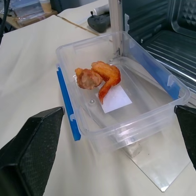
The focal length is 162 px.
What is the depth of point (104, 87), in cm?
28.6
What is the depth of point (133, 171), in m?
0.222
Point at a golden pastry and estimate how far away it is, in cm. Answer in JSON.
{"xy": [97, 77], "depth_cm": 29.0}
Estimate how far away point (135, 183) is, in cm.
21.1
